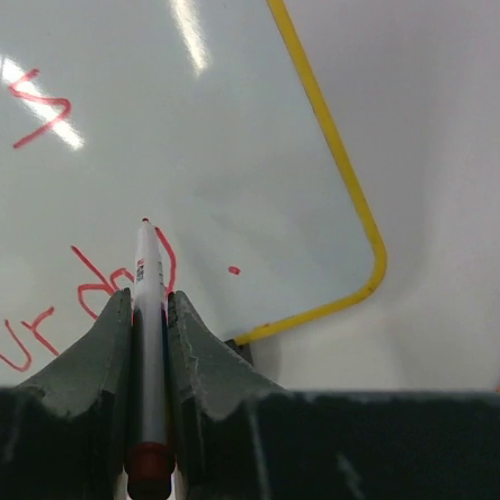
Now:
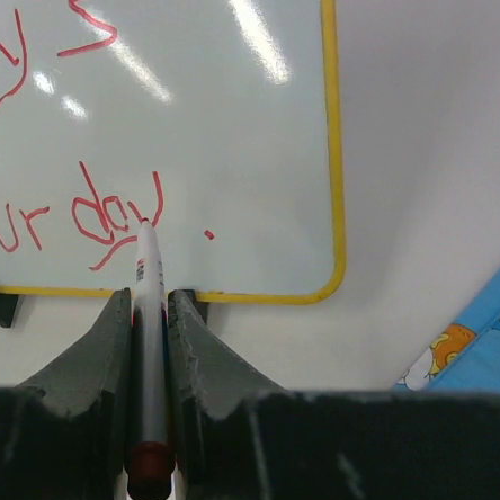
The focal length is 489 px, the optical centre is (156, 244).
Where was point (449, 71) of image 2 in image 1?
[443, 82]
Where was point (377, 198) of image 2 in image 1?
[390, 237]
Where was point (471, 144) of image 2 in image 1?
[484, 159]
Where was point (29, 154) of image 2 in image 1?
[6, 260]
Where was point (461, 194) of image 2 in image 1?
[484, 218]
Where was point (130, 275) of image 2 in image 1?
hidden
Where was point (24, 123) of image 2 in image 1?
out of view
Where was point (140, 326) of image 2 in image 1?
on the gripper
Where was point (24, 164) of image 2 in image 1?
[3, 271]
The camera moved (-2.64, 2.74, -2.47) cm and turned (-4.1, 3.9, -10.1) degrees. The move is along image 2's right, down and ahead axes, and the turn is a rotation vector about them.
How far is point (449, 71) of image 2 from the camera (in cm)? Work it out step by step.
In image 1: (443, 82)
Lens distortion: small
Corrected for the turn = (443, 82) rotated by (4.1, -3.9, 10.1) degrees = (432, 99)
Disparity in y = 99 - 71 = 28 px
Pixels from centre = 99 - 244 = -145 px
Depth = (focal length * move down - pixels from centre * move ahead) / disparity = (489 * 2.74 - (-145) * (-2.47)) / 28 = (1339.86 - 358.15) / 28 = 981.71 / 28 = 35.1 cm
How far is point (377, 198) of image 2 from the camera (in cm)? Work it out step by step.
In image 1: (390, 237)
Lens distortion: small
Corrected for the turn = (390, 237) rotated by (4.1, -3.9, 10.1) degrees = (351, 240)
Disparity in y = 240 - 198 = 42 px
Pixels from centre = 240 - 244 = -4 px
Depth = (focal length * move down - pixels from centre * move ahead) / disparity = (489 * 2.74 - (-4) * (-2.47)) / 42 = (1339.86 - 9.88) / 42 = 1329.98 / 42 = 31.7 cm
